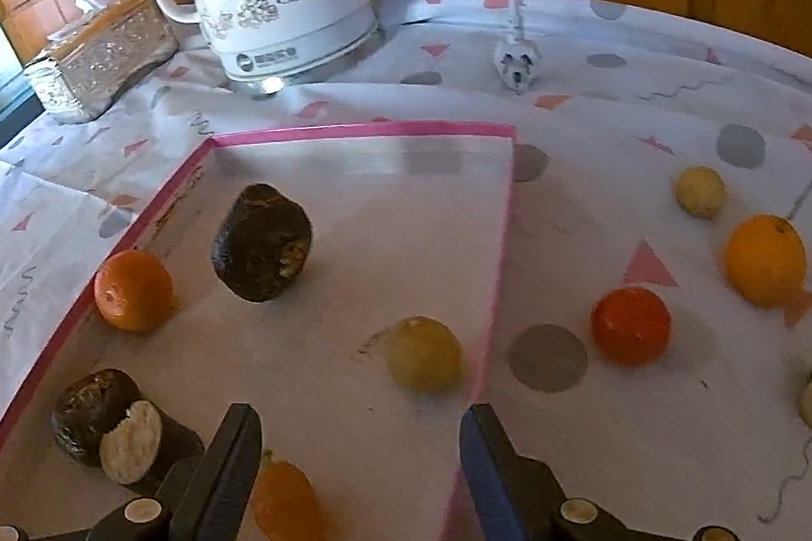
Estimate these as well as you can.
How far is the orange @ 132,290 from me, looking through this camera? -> 0.207 m
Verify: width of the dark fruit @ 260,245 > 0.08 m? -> no
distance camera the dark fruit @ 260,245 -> 0.195 m
